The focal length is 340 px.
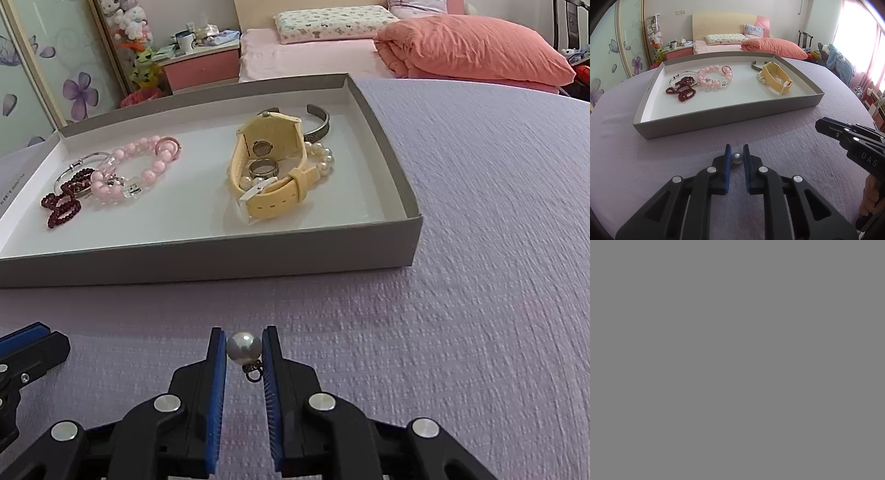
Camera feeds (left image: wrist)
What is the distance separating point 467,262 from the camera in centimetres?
17.5

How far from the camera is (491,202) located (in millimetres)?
206

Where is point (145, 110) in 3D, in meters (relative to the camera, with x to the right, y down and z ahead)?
(-0.151, -0.137, 0.308)

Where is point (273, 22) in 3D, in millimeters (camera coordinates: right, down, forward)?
(-80, -1321, 1741)

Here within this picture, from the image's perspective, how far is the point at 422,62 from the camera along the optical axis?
2.957 feet

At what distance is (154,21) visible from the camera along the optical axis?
5.561 ft

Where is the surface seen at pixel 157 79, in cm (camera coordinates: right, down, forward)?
(-81.4, -101.7, 180.5)

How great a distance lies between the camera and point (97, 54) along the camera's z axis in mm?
1607

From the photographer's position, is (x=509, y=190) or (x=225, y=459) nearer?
(x=225, y=459)

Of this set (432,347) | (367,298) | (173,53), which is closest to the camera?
(432,347)

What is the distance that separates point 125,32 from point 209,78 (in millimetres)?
628

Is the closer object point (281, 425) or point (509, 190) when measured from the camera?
point (281, 425)

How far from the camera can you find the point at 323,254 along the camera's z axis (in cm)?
16.3

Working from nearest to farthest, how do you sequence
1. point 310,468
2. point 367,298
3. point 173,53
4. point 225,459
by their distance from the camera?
point 310,468, point 225,459, point 367,298, point 173,53

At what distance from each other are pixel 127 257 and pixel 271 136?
0.131m

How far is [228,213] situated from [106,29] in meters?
2.275

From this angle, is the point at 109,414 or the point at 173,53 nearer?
the point at 109,414

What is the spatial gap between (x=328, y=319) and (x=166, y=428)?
107 mm

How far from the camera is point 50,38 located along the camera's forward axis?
114.0 cm

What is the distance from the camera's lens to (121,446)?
0.169 feet

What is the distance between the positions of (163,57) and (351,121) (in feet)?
6.113

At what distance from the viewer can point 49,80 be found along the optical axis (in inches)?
46.46

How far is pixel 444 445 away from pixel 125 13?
2.229m
